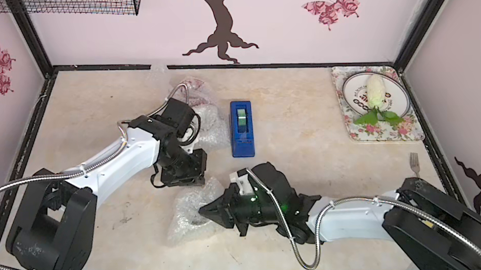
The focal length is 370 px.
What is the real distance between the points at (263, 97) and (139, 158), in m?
0.625
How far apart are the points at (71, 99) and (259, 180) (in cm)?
71.0
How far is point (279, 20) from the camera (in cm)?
116.6
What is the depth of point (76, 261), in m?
0.484
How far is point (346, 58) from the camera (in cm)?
126.5
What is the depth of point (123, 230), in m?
0.888
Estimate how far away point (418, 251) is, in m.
0.464
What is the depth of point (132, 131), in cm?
63.1
